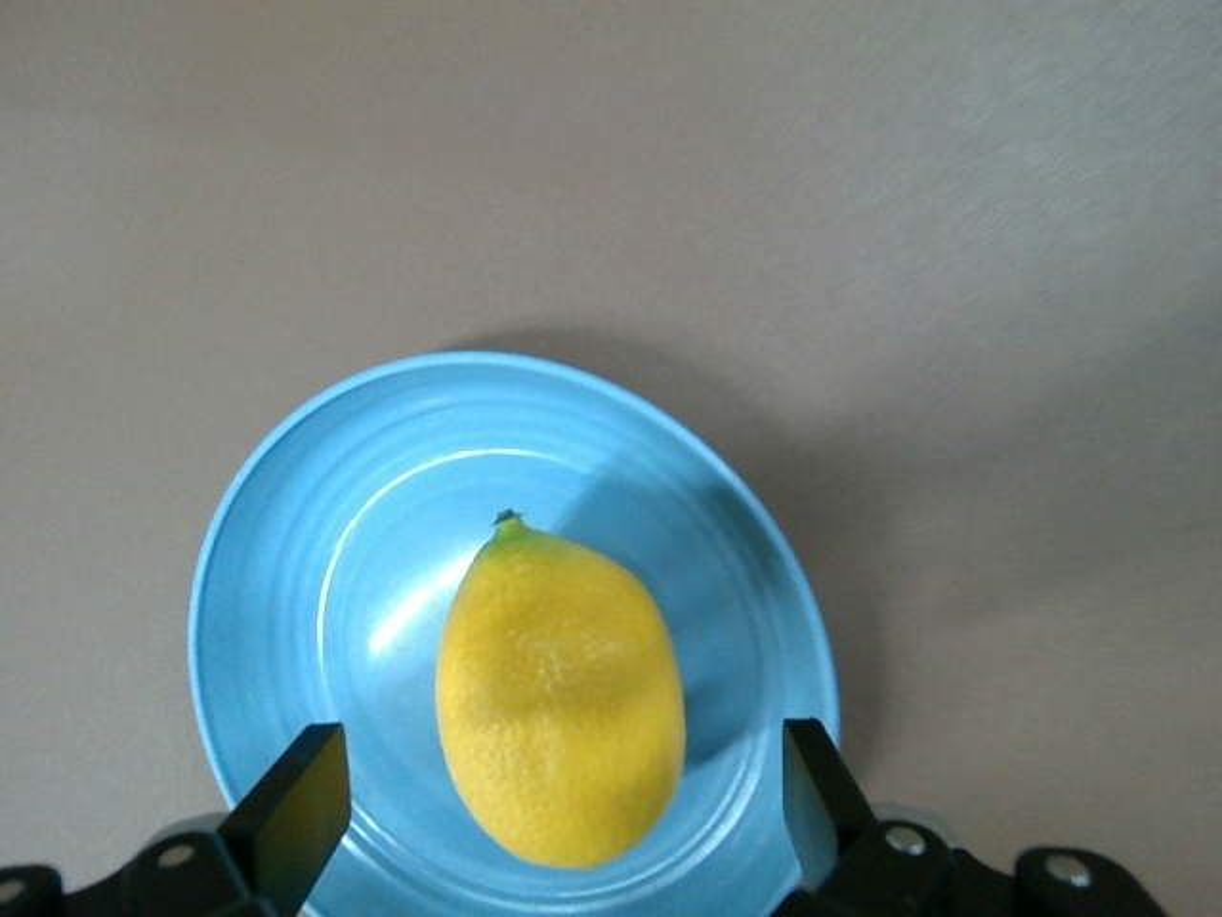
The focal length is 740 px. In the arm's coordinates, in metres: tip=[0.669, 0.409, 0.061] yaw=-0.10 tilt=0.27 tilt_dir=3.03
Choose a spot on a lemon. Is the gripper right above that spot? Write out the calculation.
Lemon: at (560, 696)
Spot straight below the gripper: (567, 730)
Gap right in the image ≈ -0.001 m
Gap up in the image ≈ 0.008 m
Image right, in the arm's axes = (cos(yaw), sin(yaw)) = (cos(-0.10), sin(-0.10)) = (0.995, -0.100)
Image up, in the arm's axes = (-sin(yaw), cos(yaw)) = (0.100, 0.995)
Move = gap right · image right + gap up · image up = -0.001 · (0.995, -0.100) + 0.008 · (0.100, 0.995) = (0.000, 0.008) m
Target = tip + move = (0.669, 0.409) + (0.000, 0.008) = (0.669, 0.417) m
Length of the move = √(0.000² + 0.008²) = 0.008 m
Lined up (within 0.02 m)? 0.008 < 0.02, so yes
